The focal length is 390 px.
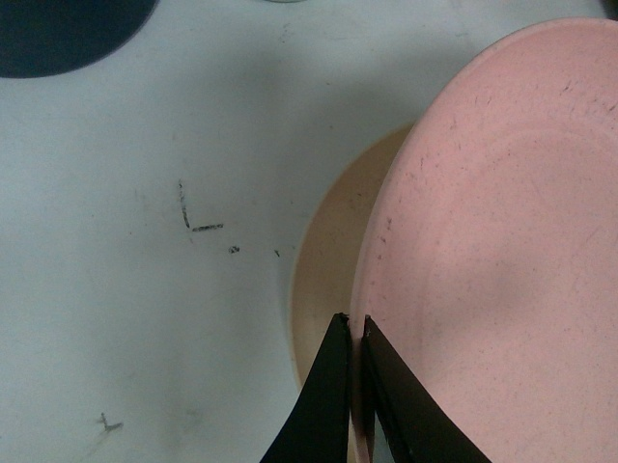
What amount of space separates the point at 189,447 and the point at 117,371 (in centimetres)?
5.1

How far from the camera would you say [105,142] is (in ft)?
0.683

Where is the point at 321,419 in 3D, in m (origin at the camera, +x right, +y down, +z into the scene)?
(0.002, 0.031, 0.066)

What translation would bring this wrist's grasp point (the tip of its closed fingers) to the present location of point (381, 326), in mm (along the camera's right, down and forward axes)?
(13, 6, 15)

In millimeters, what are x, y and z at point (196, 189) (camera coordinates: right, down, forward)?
(-61, -26, 210)

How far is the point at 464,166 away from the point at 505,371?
74 millimetres

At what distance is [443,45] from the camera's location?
0.250 meters

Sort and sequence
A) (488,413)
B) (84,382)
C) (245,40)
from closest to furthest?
(488,413) < (84,382) < (245,40)

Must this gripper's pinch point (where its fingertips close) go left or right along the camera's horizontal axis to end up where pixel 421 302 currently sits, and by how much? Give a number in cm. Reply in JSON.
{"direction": "right", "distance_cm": 2.8}

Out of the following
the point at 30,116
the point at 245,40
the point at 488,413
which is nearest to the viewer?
the point at 488,413

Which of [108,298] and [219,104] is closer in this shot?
[108,298]

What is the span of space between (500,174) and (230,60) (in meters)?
0.167

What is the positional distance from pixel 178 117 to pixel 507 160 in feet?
0.557

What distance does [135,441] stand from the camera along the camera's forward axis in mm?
184

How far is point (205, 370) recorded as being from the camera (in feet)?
0.635

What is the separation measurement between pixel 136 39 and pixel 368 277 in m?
0.211

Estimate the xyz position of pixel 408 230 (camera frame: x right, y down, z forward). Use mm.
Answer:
(32, -2, 123)

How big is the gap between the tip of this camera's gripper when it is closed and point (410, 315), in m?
0.032

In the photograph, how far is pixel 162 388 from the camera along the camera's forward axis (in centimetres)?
18.9

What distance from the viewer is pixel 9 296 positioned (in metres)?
0.187

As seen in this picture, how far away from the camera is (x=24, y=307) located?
0.187 meters

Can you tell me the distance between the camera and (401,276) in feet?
0.399

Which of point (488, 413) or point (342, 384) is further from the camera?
point (488, 413)

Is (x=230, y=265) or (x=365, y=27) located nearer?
(x=230, y=265)

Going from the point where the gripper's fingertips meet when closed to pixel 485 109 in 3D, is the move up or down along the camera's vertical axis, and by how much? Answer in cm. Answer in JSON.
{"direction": "up", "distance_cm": 6.6}

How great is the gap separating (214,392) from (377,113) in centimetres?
18.1

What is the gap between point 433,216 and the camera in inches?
5.09
